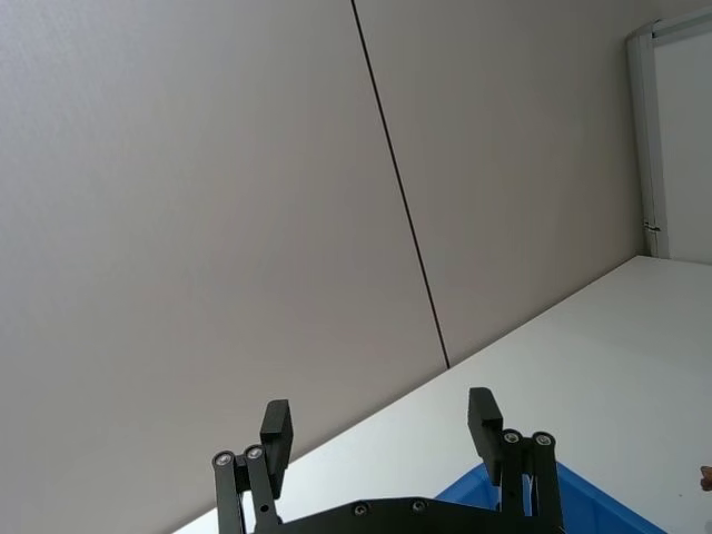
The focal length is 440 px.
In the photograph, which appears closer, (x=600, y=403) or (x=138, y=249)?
(x=138, y=249)

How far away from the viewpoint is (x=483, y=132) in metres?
0.570

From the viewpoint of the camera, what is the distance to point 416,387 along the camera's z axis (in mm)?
584

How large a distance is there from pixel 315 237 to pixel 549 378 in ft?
1.061

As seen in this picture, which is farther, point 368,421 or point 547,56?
point 547,56

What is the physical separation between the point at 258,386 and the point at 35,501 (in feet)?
0.735

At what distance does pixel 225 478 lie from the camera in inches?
5.98

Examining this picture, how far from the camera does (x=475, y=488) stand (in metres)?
0.326

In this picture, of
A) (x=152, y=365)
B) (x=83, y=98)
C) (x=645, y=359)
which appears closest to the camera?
(x=83, y=98)

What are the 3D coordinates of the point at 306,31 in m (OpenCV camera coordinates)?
(-0.054, -0.241, 0.458)

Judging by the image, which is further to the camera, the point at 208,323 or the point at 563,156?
the point at 563,156

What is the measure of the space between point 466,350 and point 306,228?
11.57 inches

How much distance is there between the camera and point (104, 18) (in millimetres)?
381

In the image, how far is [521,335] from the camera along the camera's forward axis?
0.619 m

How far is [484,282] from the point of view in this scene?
610mm

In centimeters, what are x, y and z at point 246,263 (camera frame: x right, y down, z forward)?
(-11.8, 0.3, 46.4)

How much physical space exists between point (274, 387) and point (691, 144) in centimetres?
65.7

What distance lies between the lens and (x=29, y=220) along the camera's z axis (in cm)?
37.8

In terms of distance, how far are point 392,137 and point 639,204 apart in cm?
47.5

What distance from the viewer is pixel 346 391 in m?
0.538

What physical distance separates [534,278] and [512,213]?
0.112 metres

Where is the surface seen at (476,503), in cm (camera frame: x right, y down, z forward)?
(8.9, 18.3, 32.7)

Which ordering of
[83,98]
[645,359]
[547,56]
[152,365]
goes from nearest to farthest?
[83,98] → [152,365] → [645,359] → [547,56]
